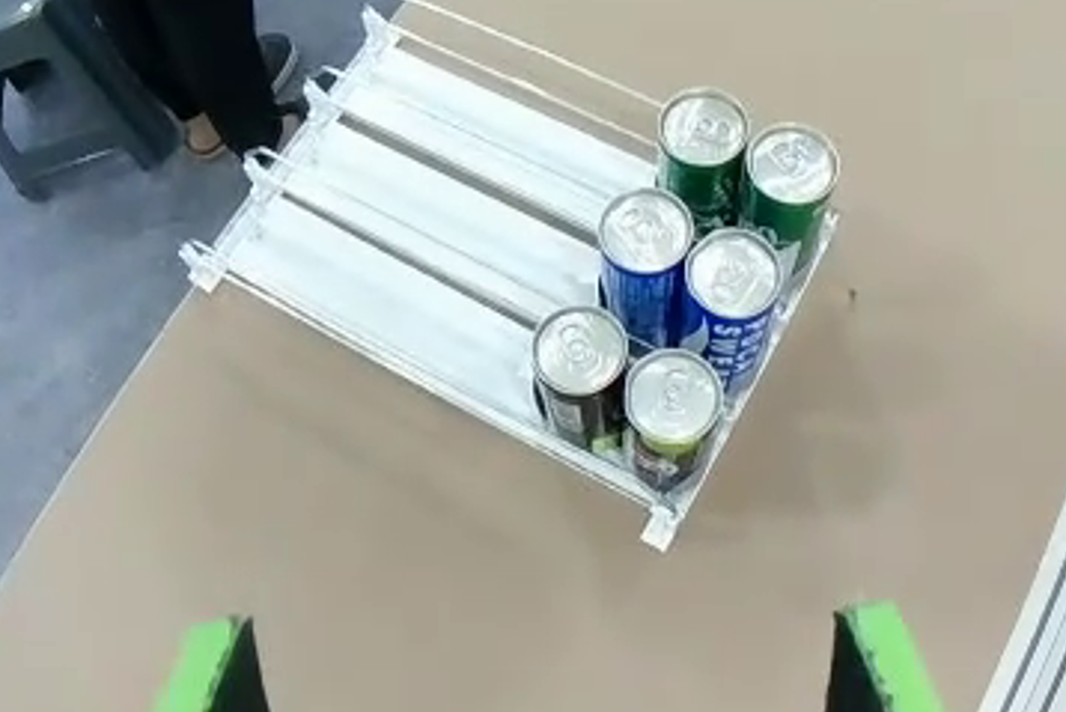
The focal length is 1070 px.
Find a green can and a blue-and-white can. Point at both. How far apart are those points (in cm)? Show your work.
Green can: pixel (701, 126), depth ~ 59.6 cm
Blue-and-white can: pixel (733, 275), depth ~ 55.7 cm
Gap across the image ~ 8.6 cm
Depth gap = 59.6 - 55.7 = 3.9 cm
Distance = sqrt(gap across the image**2 + depth gap**2) = sqrt(8.6**2 + 3.9**2) = 9.4 cm
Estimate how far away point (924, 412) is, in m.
0.663
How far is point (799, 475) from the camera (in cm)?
65.4
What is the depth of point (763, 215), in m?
0.600
